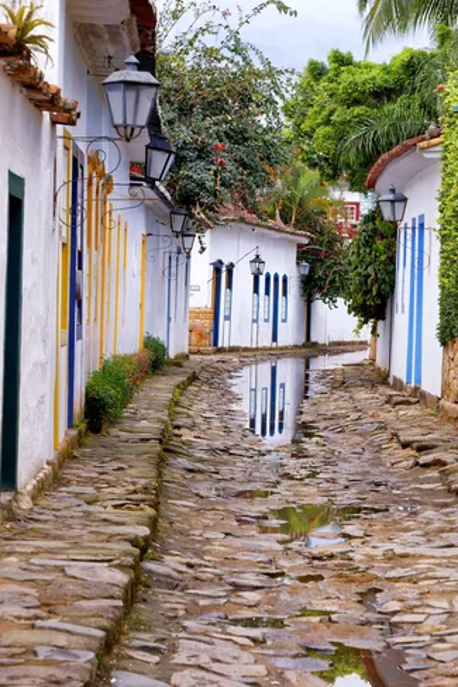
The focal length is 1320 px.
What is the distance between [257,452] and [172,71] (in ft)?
39.1

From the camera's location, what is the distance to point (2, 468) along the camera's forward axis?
27.8 feet

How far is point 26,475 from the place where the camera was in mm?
8939

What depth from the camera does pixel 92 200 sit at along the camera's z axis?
1309 cm

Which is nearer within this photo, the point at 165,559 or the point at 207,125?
the point at 165,559

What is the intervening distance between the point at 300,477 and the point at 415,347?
8048 millimetres

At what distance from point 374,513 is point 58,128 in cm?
400

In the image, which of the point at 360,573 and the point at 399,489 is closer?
the point at 360,573

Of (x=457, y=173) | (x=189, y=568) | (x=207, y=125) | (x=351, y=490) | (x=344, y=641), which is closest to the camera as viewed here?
(x=344, y=641)

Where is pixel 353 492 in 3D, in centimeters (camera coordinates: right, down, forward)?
(111, 133, 1181)

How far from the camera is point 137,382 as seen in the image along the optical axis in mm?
19600

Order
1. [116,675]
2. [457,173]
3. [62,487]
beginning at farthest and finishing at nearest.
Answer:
[457,173], [62,487], [116,675]

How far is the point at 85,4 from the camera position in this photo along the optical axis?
10.9 m

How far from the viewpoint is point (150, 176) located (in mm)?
15720

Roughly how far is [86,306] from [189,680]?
8.27m

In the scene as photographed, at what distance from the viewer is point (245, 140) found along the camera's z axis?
82.8ft

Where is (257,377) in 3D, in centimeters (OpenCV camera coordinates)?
(59, 72, 2745)

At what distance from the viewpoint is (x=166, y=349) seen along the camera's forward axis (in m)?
28.0

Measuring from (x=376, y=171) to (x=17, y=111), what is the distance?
44.3 feet

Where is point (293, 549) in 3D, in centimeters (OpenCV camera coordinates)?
(45, 143, 910)

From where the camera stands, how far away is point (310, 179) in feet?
149

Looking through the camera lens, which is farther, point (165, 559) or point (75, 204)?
point (75, 204)

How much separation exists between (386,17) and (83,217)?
53.0 ft
